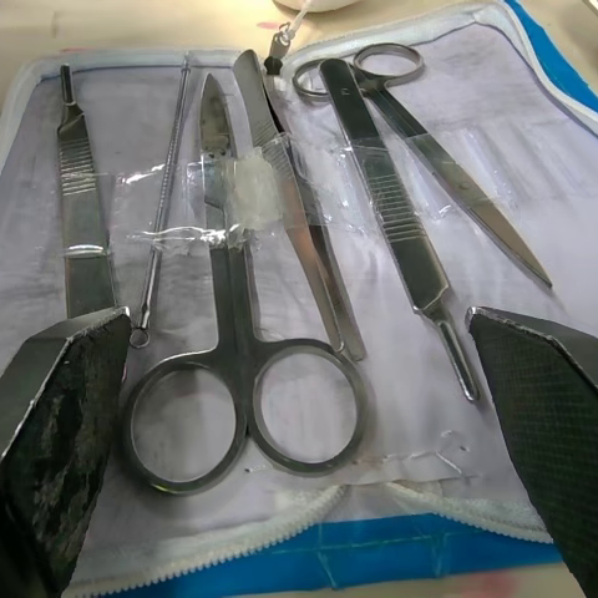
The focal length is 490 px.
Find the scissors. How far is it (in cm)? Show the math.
Position in the image: (242, 358)
Edge pixels: (179, 355), (354, 451)
Size in the image = sqrt((354 - 179)^2 + (451 - 355)^2) = 200 px
True size: about 3.9 cm
Distance from the camera = focal length * true size / size in the image = 490 * 3.9 / 200 = 9.6 cm
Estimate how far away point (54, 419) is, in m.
0.064
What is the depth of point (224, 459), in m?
0.088
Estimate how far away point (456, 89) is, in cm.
15.4
